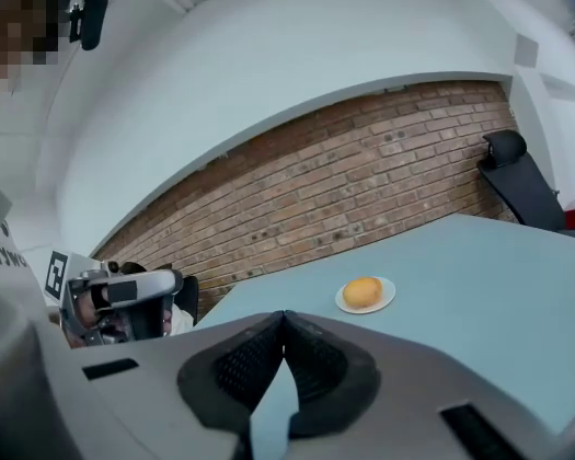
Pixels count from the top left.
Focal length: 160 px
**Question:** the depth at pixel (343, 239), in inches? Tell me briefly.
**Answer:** The depth of pixel (343, 239) is 30.2 in.

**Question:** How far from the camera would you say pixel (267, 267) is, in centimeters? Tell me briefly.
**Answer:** In this image, the depth of pixel (267, 267) is roughly 86.7 cm.

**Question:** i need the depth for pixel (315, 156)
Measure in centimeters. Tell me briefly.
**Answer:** The camera sees pixel (315, 156) at a depth of 72.9 cm.

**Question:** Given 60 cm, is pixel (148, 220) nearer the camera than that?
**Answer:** no

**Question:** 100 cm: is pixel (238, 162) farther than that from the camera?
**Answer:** no

